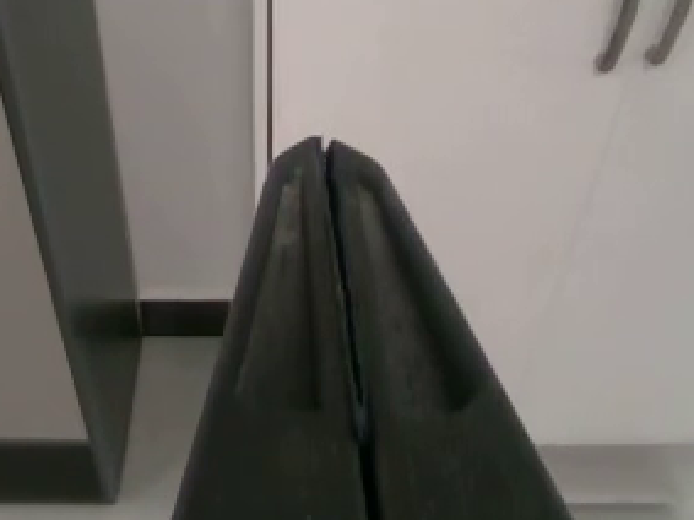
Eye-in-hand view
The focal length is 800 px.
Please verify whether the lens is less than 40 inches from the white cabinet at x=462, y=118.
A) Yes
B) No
A

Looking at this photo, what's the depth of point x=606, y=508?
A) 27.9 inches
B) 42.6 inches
B

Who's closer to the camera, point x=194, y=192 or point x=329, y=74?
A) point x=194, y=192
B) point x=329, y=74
B

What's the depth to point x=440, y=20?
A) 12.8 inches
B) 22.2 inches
B

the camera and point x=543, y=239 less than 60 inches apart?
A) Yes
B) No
A

